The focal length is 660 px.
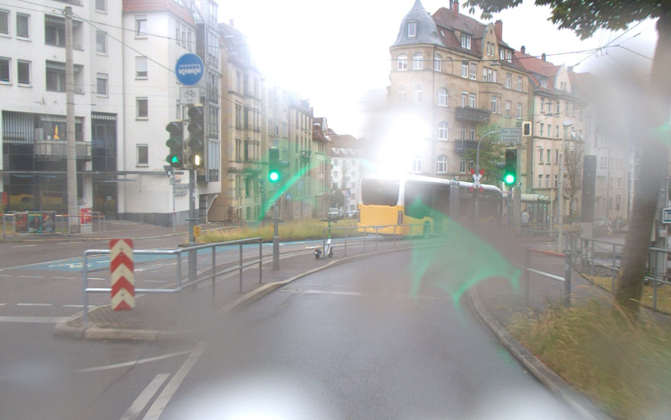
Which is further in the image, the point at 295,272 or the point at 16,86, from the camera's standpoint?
the point at 16,86

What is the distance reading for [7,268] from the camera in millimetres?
16685

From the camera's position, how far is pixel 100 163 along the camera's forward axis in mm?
46508

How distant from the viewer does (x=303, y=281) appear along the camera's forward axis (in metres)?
14.8

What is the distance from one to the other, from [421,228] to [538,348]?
28.0 m

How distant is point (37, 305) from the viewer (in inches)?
396

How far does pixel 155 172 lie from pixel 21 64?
36.7 ft

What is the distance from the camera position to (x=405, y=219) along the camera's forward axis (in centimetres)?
3316

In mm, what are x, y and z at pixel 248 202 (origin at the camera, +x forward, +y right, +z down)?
(69619, -9224, -798)

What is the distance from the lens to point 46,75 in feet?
139

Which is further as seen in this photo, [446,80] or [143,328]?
[446,80]

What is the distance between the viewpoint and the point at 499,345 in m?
7.69

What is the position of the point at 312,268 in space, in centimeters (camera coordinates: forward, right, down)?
(1763, -61, 149)

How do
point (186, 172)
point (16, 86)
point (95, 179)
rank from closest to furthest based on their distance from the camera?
1. point (16, 86)
2. point (95, 179)
3. point (186, 172)

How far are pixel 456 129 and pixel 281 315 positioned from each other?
64.5 meters

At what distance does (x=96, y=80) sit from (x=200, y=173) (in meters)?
11.4

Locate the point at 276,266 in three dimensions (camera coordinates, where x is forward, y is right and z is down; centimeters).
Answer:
(1707, -151, 140)

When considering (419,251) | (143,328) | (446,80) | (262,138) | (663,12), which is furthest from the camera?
(262,138)

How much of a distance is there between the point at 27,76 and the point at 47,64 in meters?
2.06

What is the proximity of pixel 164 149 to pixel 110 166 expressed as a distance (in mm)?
3937

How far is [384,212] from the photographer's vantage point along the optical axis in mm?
33293

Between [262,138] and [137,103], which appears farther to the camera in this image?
[262,138]

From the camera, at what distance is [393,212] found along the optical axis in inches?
1302
